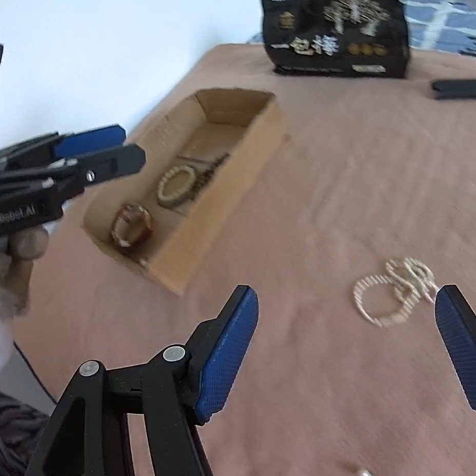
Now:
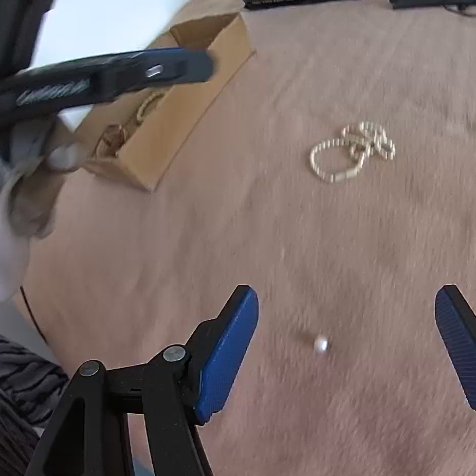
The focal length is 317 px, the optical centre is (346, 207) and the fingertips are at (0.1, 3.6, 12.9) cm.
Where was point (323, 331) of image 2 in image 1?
[367, 465]
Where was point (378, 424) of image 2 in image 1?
out of view
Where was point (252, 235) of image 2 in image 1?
[296, 370]
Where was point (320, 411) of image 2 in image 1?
out of view
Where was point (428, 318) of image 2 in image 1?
[458, 453]
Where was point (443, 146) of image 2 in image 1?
out of view
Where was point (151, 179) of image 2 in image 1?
[179, 281]
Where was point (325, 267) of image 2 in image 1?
[369, 408]
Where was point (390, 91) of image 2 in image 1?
[436, 218]
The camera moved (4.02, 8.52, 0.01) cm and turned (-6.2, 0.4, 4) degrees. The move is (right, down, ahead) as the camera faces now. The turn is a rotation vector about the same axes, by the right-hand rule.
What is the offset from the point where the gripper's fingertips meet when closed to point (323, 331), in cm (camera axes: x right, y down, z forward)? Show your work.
Match in image 1: (367, 465)
Lens distortion: too large to triangulate
Estimated depth ≈ 19.1 cm
Right of the camera ≈ -1.5 cm
Down from the camera ≈ 8.0 cm
Offset = (right, down, depth) - fingertips = (-1.5, 8.0, 19.1) - (0.1, 3.6, 12.9) = (-1.6, 4.4, 6.2) cm
Would closing now pinch that exact spot? no
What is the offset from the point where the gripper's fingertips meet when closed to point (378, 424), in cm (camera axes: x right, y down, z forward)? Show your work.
Match in image 1: out of view, so can't triangulate
Estimated depth ≈ 15.6 cm
Right of the camera ≈ 1.9 cm
Down from the camera ≈ 13.0 cm
Offset = (right, down, depth) - fingertips = (1.9, 13.0, 15.6) - (0.1, 3.6, 12.9) = (1.8, 9.4, 2.7) cm
Would closing now pinch that exact spot? no
